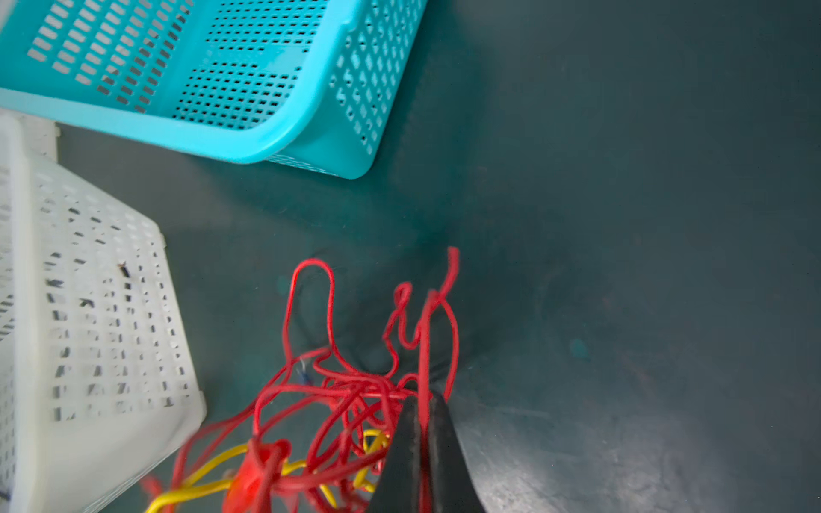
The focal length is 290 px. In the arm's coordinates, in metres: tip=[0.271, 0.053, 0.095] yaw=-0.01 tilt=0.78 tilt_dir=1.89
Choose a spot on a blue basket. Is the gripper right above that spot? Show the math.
Blue basket: at (235, 81)
Going straight down, the gripper lands at: (466, 377)
Offset right in the image ≈ -0.235 m
Offset up in the image ≈ 0.266 m
Image right, in the arm's axes = (cos(yaw), sin(yaw)) = (cos(-0.01), sin(-0.01)) = (1.000, -0.010)
Image up, in the arm's axes = (-sin(yaw), cos(yaw)) = (0.010, 1.000)
Move = offset right × image right + offset up × image up = -0.235 × (1.000, -0.010) + 0.266 × (0.010, 1.000) = (-0.232, 0.268) m
Goal = tip + move = (0.271, 0.053) + (-0.232, 0.268) = (0.039, 0.321) m
Length of the move = √((-0.232)² + 0.268²) = 0.354 m
Lined up (within 0.02 m)? 0.354 ≥ 0.02, so no
